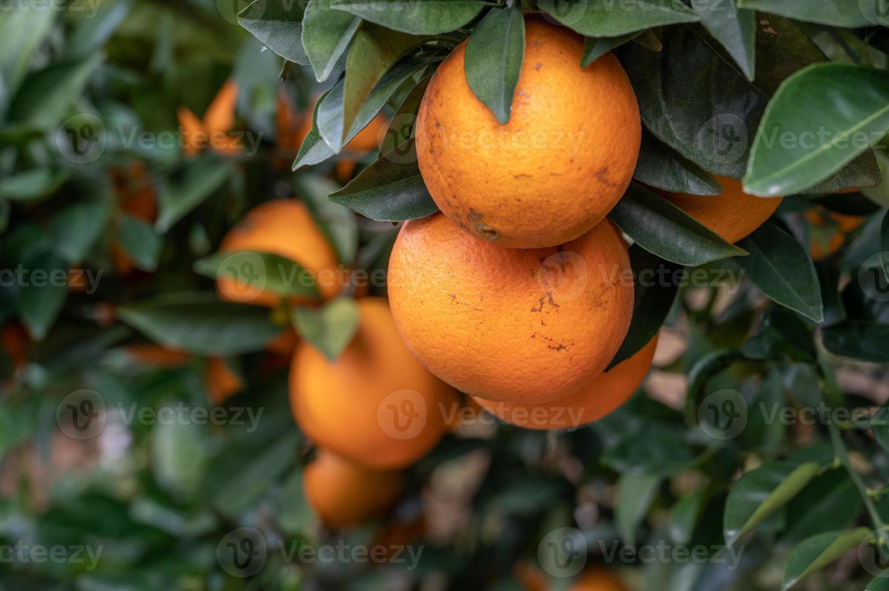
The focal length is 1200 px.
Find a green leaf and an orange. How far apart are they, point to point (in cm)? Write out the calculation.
Green leaf: at (201, 324), depth ≈ 57.6 cm
Orange: at (509, 309), depth ≈ 40.0 cm
Difference in the image plane ≈ 13.9 cm
Depth difference = 57.6 − 40.0 = 17.6 cm
Distance = √(difference in the image plane² + depth difference²) = √(13.9² + 17.6²) = 22.4 cm
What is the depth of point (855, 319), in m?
0.473
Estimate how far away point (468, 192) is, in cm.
37.8
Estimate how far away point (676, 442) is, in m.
0.552
